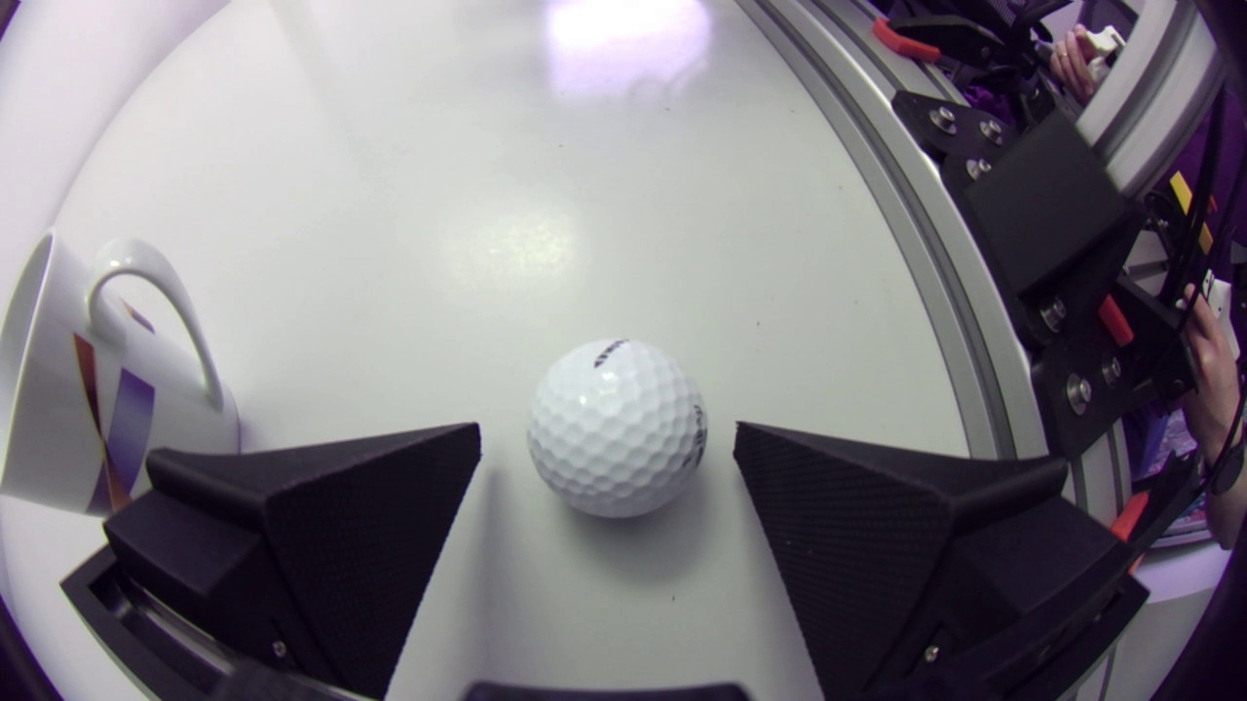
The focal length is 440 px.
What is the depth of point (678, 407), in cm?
9.3
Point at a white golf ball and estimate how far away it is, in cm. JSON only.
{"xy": [617, 424], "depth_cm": 8.8}
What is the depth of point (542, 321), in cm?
14.1
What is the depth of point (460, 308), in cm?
14.3
